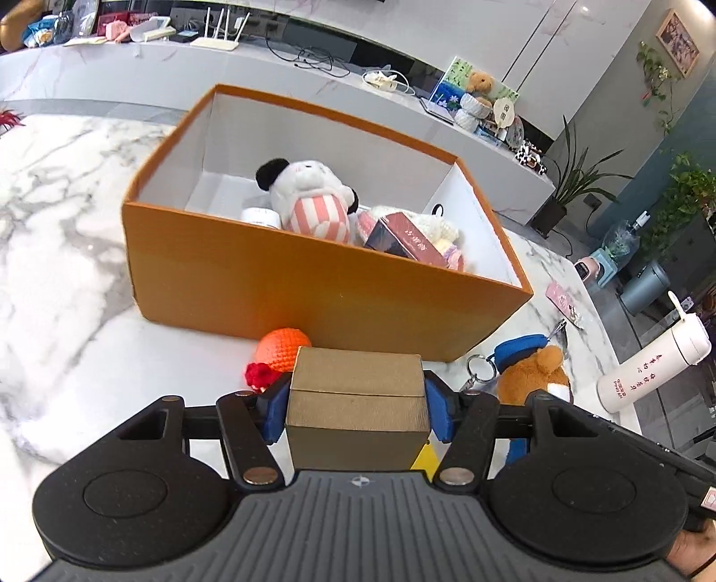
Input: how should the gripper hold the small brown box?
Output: Grip it evenly on opposite sides with light force so the walls don't cave in.
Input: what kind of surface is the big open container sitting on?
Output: white marble-patterned tabletop
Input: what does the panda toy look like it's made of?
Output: It looks like soft plush fabric with stuffing.
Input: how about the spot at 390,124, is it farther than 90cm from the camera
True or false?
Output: True
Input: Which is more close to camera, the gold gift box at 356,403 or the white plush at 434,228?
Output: The gold gift box
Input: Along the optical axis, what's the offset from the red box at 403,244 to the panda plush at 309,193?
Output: 7.0cm
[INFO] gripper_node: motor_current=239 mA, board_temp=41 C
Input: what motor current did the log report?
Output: 239 mA
